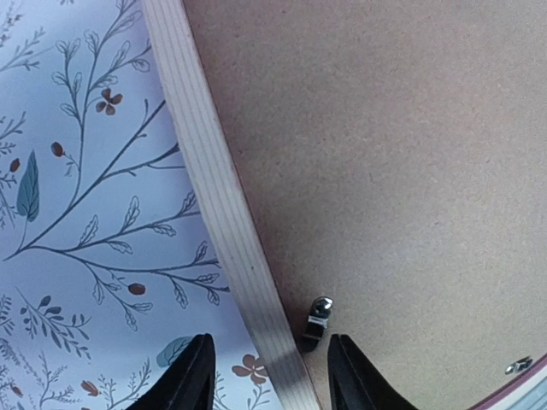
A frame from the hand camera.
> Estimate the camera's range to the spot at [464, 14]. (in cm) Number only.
10.3
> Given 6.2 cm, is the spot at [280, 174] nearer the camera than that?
Nope
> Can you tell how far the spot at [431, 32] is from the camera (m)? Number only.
0.104
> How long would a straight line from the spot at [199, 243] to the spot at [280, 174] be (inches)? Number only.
1.6
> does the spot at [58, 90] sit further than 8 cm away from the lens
Yep
